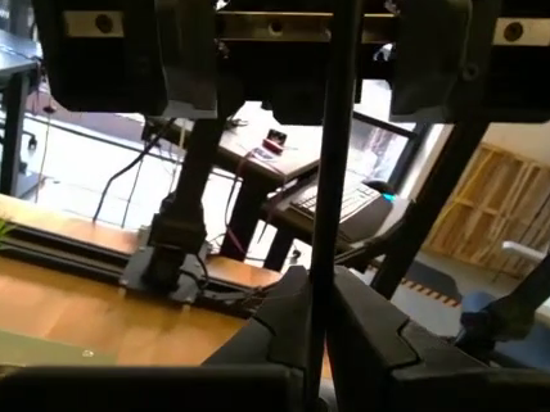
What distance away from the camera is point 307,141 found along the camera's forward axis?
1365mm

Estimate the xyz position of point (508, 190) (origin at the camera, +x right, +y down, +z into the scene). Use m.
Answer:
(1.957, -0.130, 3.468)

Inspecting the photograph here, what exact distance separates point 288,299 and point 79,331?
59.3 cm

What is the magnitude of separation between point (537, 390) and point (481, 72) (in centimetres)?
12.4

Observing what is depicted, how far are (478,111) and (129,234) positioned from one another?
76.8 centimetres

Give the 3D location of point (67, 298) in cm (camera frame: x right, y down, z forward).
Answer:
(-31.6, 14.1, 62.9)

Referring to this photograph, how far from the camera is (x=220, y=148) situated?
1.054m

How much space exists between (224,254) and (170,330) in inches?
17.58

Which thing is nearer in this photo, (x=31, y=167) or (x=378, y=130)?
(x=31, y=167)

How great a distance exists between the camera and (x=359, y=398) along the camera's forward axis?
7.0cm

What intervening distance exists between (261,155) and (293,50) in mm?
945

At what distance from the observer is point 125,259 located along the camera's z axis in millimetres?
733

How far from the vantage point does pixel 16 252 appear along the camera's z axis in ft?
2.189

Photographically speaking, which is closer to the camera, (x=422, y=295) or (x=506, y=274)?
(x=422, y=295)

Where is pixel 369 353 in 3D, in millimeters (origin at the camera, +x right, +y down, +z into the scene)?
(15, 23, 64)

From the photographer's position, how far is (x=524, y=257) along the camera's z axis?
1849 millimetres

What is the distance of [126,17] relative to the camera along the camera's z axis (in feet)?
0.433

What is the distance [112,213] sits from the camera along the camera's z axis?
2418 millimetres

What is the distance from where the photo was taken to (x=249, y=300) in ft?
2.353

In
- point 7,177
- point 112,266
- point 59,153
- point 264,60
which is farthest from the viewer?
point 59,153

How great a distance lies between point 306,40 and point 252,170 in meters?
0.888

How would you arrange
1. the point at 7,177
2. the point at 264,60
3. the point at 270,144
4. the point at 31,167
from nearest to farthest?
the point at 264,60
the point at 270,144
the point at 7,177
the point at 31,167
